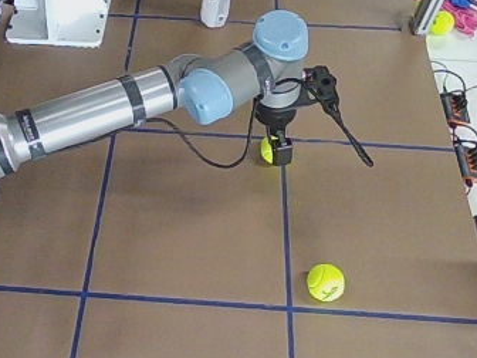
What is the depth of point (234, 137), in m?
1.240
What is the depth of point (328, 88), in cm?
84.6
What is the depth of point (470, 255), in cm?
107.1
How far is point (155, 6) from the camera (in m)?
1.503
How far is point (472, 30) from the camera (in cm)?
158.4
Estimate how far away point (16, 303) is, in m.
1.009
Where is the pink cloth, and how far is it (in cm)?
(469, 20), 160.2 cm
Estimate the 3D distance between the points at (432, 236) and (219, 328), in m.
0.490
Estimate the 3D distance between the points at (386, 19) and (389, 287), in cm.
79.5
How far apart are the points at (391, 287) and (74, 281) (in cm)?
62.3
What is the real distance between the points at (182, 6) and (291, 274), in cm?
83.4
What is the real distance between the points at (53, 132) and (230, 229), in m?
0.477
